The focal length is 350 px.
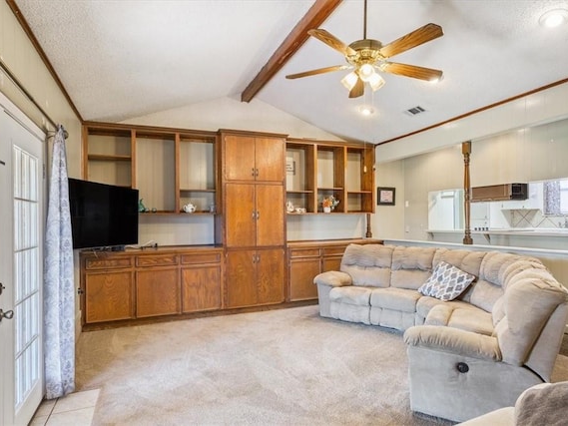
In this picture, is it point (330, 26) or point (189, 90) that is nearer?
point (330, 26)

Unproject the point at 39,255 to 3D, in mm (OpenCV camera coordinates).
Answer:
(-1777, 312, 2579)

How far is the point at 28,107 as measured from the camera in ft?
7.76

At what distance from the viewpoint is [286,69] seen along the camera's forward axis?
4383 mm

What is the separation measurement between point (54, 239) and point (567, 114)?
481cm

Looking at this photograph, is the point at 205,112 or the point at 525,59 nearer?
the point at 525,59

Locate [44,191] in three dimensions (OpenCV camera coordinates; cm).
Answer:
(-183, -17, 271)

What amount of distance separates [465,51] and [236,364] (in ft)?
12.0

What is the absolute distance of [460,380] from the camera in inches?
88.1

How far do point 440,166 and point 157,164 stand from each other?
214 inches

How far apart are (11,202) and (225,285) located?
10.4 feet

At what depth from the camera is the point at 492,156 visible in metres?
6.85

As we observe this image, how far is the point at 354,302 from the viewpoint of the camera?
4299 mm

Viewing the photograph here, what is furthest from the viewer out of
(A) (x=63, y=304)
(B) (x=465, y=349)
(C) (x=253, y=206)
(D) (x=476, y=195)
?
(D) (x=476, y=195)

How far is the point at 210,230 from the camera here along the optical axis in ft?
18.0

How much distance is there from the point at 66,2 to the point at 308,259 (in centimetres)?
423

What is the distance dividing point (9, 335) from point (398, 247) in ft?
13.5

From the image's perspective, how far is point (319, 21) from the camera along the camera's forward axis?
3.27 meters

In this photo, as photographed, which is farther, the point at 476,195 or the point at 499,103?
the point at 476,195

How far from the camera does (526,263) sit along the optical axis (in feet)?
10.0

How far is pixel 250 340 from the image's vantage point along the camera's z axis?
151 inches

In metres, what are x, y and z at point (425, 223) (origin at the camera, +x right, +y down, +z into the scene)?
(2.95, 0.23, 7.37)

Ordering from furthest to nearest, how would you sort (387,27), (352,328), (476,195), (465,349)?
(476,195) → (352,328) → (387,27) → (465,349)
